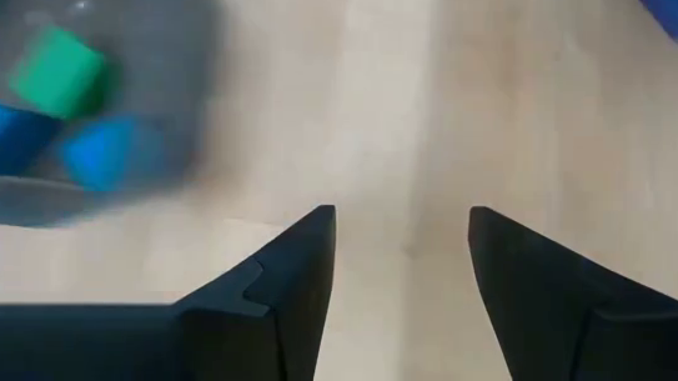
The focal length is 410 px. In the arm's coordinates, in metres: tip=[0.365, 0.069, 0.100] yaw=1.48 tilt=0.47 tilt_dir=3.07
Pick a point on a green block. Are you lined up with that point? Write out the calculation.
Green block: at (56, 80)
Spot straight below the gripper: (388, 221)
Offset right in the picture ≈ -0.168 m
Offset up in the picture ≈ 0.071 m
Picture right, in the arm's axes = (cos(yaw), sin(yaw)) = (cos(1.48), sin(1.48)) = (0.091, 0.996)
Picture up, in the arm's axes = (-sin(yaw), cos(yaw)) = (-0.996, 0.091)
Move = offset right × picture right + offset up × picture up = -0.168 × (0.091, 0.996) + 0.071 × (-0.996, 0.091) = (-0.086, -0.161) m
Target = tip + move = (0.365, 0.069) + (-0.086, -0.161) = (0.279, -0.092) m
Length of the move = √((-0.086)² + (-0.161)²) = 0.183 m
Lined up (within 0.02 m)? 0.183 ≥ 0.02, so no
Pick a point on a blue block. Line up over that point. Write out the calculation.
Blue block: at (9, 133)
Spot straight below the gripper: (388, 221)
Offset right in the picture ≈ -0.191 m
Offset up in the picture ≈ 0.045 m
Picture right, in the arm's axes = (cos(yaw), sin(yaw)) = (cos(1.48), sin(1.48)) = (0.091, 0.996)
Picture up, in the arm's axes = (-sin(yaw), cos(yaw)) = (-0.996, 0.091)
Move = offset right × picture right + offset up × picture up = -0.191 × (0.091, 0.996) + 0.045 × (-0.996, 0.091) = (-0.062, -0.186) m
Target = tip + move = (0.365, 0.069) + (-0.062, -0.186) = (0.303, -0.117) m
Length of the move = √((-0.062)² + (-0.186)²) = 0.196 m
Lined up already (within 0.02 m)? 0.196 ≥ 0.02, so no
